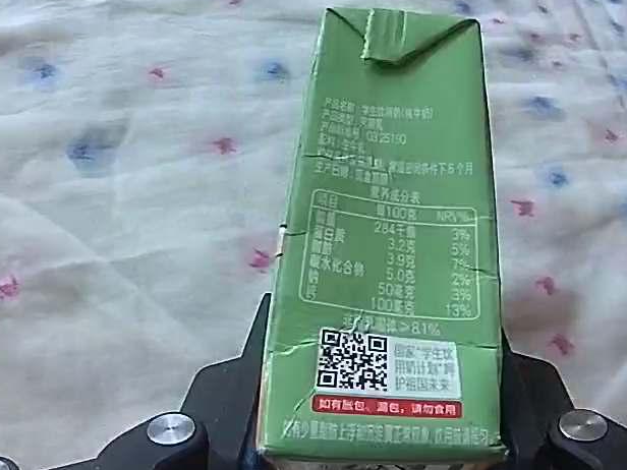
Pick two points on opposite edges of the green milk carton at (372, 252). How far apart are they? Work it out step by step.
Actual span ≈ 3.3 cm
Edge pixels: (278, 251), (498, 254)
Span in the image = √((498 - 278)² + (254 - 251)²) = 220 px
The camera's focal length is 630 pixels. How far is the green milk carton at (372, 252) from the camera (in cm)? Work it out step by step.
Distance = focal length × actual span / span in the image = 630 × 3.3 / 220 = 9.4 cm
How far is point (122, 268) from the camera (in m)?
0.158
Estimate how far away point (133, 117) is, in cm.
19.5
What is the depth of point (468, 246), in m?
0.094
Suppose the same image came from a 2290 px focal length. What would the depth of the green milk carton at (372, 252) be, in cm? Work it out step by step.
Distance = focal length × actual span / span in the image = 2290 × 3.3 / 220 = 34.4 cm
